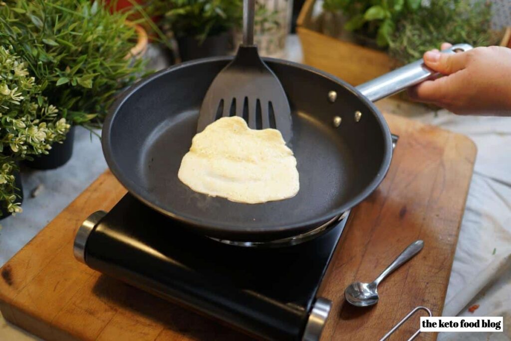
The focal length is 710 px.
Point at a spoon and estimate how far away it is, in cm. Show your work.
Location: (370, 289)
Opposite edges: (349, 302), (423, 241)
Span in the image = √((423 - 349)² + (302 - 241)²) = 96 px
True span ≈ 9.3 cm
Distance = focal length · true span / span in the image = 710 · 9.3 / 96 = 68.8 cm
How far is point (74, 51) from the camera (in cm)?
78.1
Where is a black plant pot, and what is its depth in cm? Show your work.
Location: (204, 47)
Opposite edges: (179, 50), (229, 43)
Span in the image = √((229 - 179)² + (50 - 43)²) = 50 px
True span ≈ 7.4 cm
Distance = focal length · true span / span in the image = 710 · 7.4 / 50 = 105.1 cm
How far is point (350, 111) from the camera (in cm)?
76.9
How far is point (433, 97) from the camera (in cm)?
78.0
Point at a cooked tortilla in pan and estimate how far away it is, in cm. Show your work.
Location: (240, 163)
Opposite edges: (185, 155), (297, 173)
Span in the image = √((297 - 185)² + (173 - 155)²) = 113 px
True span ≈ 11.8 cm
Distance = focal length · true span / span in the image = 710 · 11.8 / 113 = 74.1 cm
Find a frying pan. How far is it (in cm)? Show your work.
Location: (316, 146)
Opposite edges: (104, 154), (390, 139)
Span in the image = √((390 - 104)² + (154 - 139)²) = 286 px
True span ≈ 30.3 cm
Distance = focal length · true span / span in the image = 710 · 30.3 / 286 = 75.2 cm
